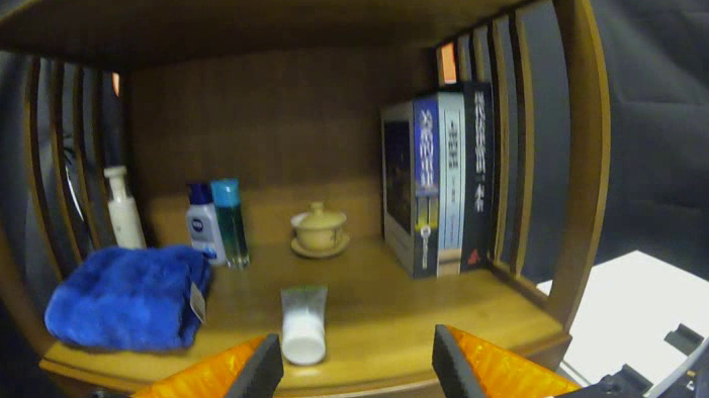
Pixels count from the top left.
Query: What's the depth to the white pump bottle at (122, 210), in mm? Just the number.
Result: 394
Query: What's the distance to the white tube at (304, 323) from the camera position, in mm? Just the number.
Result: 267
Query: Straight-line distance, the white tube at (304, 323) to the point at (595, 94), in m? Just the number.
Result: 0.330
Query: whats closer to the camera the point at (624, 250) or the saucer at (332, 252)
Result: saucer at (332, 252)
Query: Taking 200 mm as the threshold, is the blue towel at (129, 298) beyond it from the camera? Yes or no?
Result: yes
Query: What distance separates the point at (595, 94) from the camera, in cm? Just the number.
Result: 20.1
